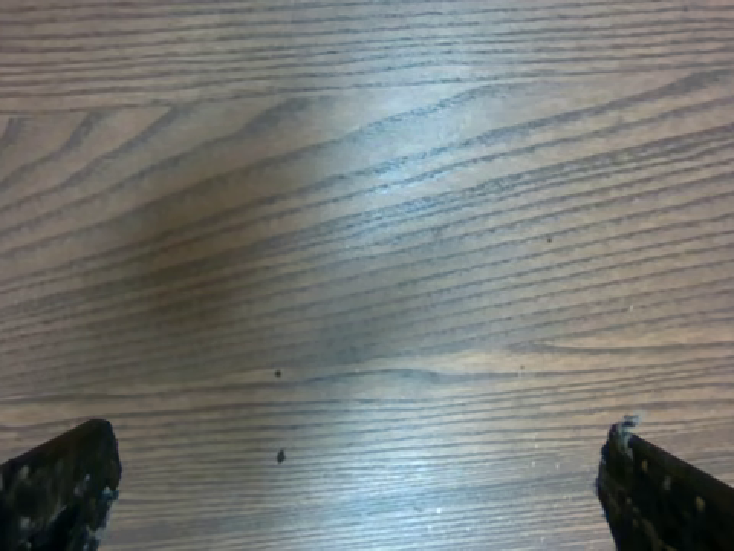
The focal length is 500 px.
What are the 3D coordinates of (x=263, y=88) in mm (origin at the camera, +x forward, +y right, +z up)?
(206, -43, 78)

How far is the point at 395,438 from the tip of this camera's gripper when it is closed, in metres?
0.155

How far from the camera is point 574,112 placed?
22.0cm

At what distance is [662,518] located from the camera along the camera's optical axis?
0.252 feet

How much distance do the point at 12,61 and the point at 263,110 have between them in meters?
0.100

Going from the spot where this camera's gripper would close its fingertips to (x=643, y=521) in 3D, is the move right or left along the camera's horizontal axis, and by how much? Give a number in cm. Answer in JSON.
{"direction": "right", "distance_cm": 4.7}

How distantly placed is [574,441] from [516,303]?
81 mm

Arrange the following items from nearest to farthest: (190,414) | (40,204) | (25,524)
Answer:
(25,524)
(40,204)
(190,414)

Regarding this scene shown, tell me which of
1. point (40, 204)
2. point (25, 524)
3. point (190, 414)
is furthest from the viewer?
point (190, 414)

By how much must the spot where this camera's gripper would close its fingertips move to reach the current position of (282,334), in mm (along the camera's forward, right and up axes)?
(132, -38, 7)

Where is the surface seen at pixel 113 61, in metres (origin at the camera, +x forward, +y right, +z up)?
(0.200, -0.103, 0.087)

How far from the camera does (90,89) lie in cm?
20.1

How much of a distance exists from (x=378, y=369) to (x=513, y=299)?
7.1 cm

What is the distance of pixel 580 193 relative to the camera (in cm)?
22.7

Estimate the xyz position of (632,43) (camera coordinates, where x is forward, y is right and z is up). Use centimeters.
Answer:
(21.6, 11.6, 10.1)

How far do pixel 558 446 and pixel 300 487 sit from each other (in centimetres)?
13.2

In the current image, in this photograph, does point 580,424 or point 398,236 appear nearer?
point 398,236

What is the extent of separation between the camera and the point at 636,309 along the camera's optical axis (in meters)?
0.241

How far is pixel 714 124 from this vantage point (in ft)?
0.741

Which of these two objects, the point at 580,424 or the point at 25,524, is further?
the point at 580,424

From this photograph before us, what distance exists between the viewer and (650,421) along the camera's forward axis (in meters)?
0.253

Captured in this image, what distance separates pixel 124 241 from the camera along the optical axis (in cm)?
21.3

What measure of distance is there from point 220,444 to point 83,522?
157mm

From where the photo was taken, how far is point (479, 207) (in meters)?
0.224

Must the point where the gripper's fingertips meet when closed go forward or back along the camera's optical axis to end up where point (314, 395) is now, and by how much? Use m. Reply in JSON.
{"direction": "forward", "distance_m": 0.139}

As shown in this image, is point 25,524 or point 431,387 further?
point 431,387

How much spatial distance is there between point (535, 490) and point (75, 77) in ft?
0.939
